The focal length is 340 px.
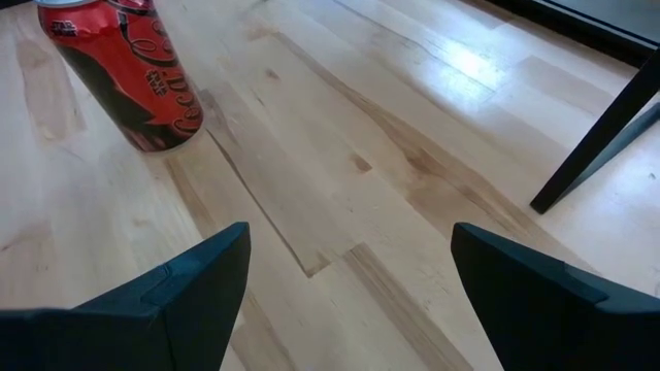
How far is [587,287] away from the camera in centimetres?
6.4

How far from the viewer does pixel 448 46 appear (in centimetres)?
34.7

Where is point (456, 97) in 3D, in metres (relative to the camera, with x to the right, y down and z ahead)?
(0.115, -0.078, 0.302)

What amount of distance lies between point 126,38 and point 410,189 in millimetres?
211

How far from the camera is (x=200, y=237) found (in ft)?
0.76

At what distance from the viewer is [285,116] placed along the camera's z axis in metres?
0.30

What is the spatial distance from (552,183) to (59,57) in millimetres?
498

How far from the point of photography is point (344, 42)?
14.25 inches

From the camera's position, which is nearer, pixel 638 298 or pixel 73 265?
pixel 638 298

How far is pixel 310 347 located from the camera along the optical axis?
0.19 metres

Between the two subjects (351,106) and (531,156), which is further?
(351,106)

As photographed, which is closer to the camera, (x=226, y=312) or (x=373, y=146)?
(x=226, y=312)

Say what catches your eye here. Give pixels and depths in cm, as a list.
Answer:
- red can [129,71]: 21.6 cm

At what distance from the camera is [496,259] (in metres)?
0.08

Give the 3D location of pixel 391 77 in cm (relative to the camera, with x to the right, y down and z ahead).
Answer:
(6.1, -10.3, 32.3)

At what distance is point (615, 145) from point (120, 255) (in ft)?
1.23

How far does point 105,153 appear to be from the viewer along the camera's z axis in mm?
284

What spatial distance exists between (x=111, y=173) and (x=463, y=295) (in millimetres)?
277
